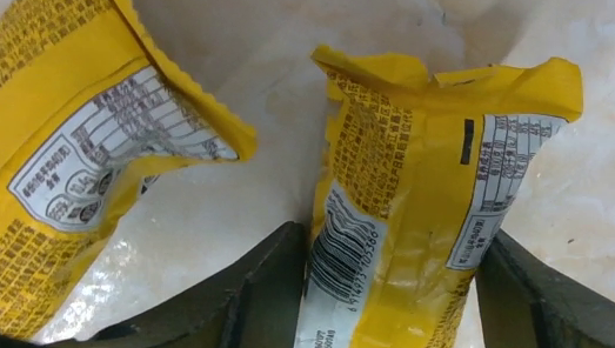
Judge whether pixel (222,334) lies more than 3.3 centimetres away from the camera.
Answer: Yes
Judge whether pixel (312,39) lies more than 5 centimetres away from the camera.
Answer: Yes
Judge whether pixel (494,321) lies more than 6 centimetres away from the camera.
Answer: Yes
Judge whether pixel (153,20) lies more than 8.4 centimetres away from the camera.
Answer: Yes
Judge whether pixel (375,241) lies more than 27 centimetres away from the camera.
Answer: No
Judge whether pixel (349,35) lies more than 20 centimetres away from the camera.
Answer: No
